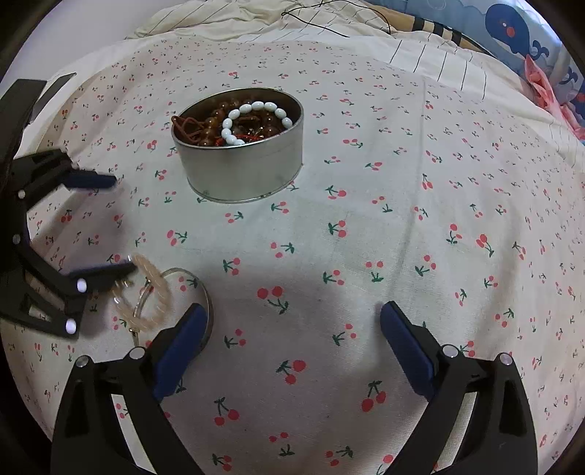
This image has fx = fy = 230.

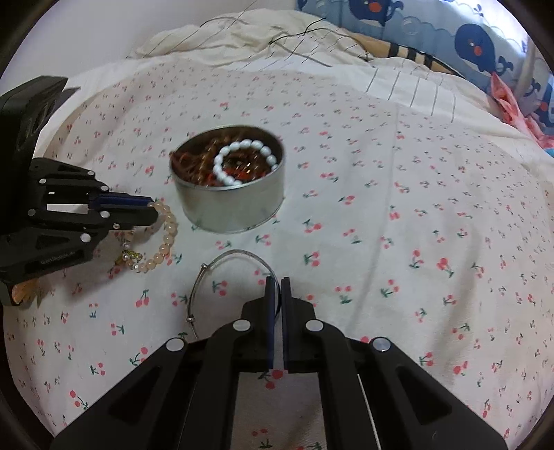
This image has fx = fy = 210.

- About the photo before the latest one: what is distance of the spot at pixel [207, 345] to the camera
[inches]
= 4.3
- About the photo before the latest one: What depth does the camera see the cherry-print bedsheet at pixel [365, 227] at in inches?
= 5.2
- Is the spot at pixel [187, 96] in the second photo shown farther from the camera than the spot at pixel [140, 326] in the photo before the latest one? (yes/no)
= Yes
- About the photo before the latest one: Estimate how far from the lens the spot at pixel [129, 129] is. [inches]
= 8.4
